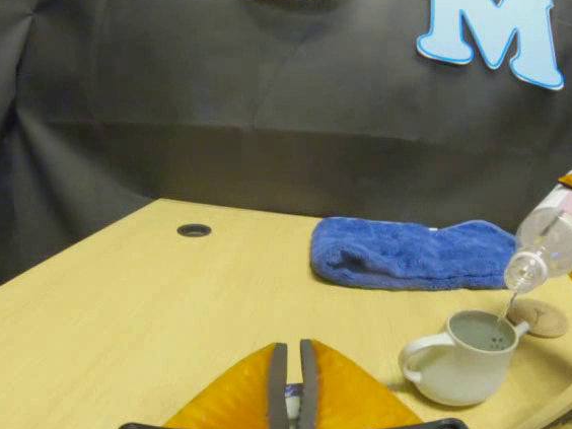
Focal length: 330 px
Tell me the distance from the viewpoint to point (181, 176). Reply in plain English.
65 cm from the camera.

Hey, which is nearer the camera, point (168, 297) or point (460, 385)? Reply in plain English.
Point (460, 385), it seems.

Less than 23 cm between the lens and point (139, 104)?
no

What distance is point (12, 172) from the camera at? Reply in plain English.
58 cm or so.

